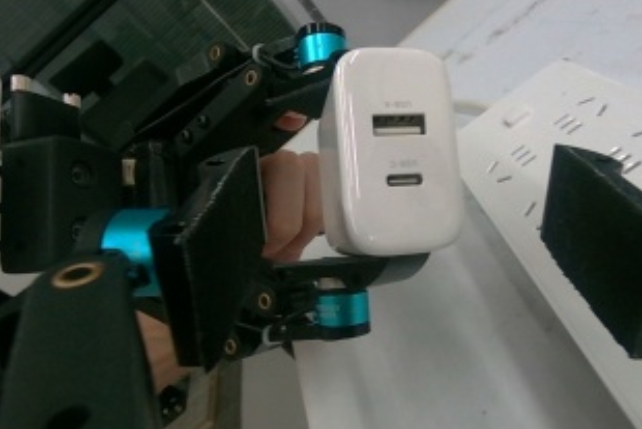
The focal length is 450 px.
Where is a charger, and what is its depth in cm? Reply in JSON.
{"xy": [394, 164], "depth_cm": 9.9}
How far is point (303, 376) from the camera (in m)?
0.26
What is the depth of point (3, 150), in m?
0.14
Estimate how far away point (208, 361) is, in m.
0.08
